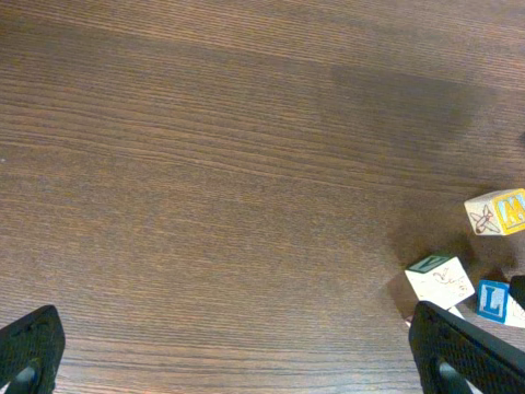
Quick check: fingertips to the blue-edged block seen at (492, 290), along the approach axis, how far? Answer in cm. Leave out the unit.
14.6

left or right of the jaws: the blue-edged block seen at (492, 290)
right

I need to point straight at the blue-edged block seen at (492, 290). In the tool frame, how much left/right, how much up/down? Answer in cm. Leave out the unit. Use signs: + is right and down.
[19.8, 11.4]

